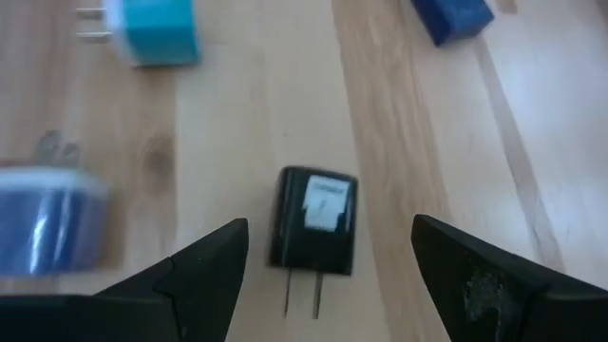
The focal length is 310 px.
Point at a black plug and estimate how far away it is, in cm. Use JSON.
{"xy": [315, 218], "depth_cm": 11.3}
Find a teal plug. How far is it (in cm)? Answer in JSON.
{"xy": [156, 28], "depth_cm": 12.7}
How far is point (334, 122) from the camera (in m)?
0.16
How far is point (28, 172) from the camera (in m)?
0.10
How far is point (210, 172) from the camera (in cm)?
14.4
